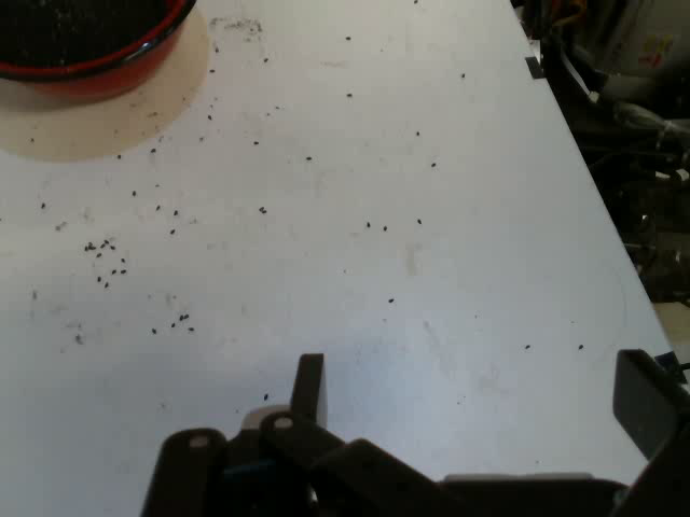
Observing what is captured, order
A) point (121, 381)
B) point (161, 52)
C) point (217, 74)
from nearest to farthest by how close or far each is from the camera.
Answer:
1. point (121, 381)
2. point (161, 52)
3. point (217, 74)

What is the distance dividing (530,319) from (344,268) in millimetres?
102

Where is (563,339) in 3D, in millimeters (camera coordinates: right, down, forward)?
(113, 42, 339)

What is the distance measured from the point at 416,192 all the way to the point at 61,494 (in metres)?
0.239

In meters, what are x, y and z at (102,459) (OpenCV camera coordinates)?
(-0.116, 0.097, 0.316)

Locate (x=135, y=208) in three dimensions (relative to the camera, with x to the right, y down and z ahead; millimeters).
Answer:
(-118, -29, 370)

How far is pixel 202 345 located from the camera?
0.339 metres

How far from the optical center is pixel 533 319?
13.54 inches

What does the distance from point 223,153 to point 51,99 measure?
11.4cm

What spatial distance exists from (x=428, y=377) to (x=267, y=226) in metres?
0.121

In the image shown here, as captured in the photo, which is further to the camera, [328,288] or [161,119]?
[161,119]

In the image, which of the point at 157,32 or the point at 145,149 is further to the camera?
the point at 145,149

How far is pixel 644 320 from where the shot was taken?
34.4cm

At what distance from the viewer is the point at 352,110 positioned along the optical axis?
15.63 inches

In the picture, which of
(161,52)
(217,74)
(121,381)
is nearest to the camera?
(121,381)

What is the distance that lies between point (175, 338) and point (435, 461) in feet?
0.476

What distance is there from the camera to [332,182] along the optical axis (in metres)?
0.377

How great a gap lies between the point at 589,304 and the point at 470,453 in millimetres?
103

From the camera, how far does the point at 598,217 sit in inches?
14.50

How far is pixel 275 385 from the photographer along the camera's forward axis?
33.0 cm

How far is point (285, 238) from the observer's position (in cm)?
36.3

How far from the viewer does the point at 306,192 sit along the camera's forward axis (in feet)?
1.227

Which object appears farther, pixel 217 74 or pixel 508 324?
pixel 217 74
